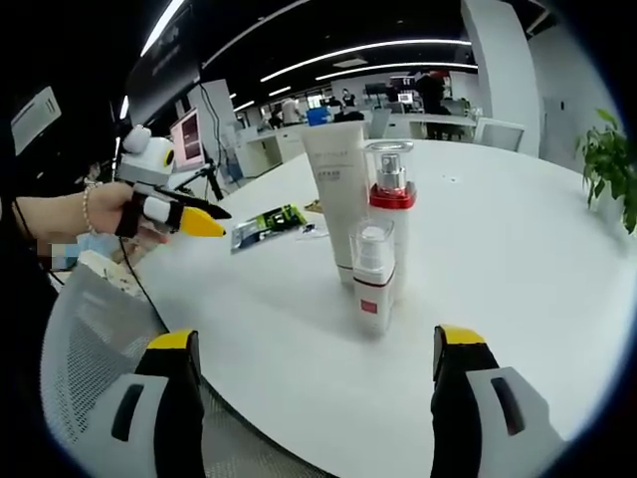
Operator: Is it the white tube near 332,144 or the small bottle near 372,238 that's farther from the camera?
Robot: the white tube
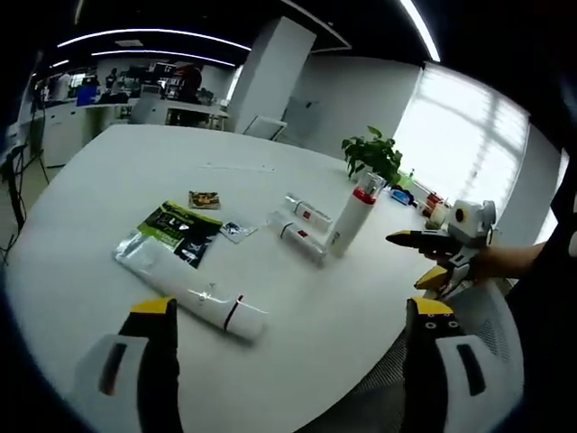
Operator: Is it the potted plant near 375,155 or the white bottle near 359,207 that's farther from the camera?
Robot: the potted plant
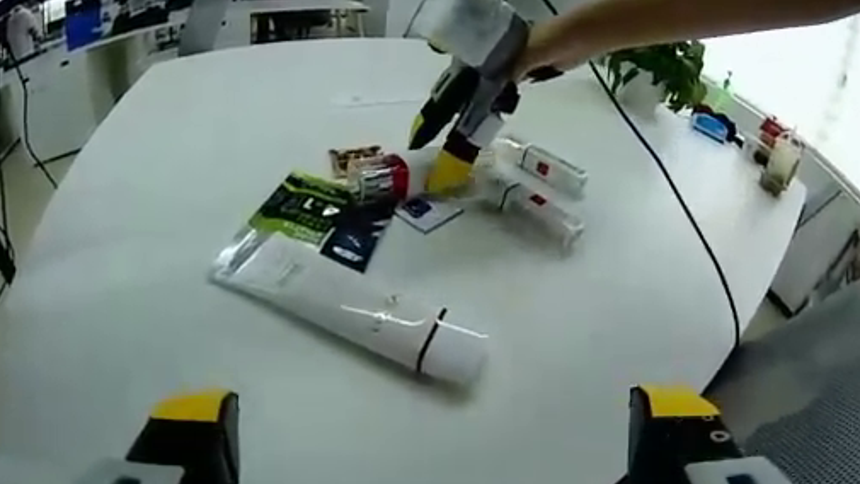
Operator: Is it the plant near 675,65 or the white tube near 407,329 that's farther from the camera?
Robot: the plant
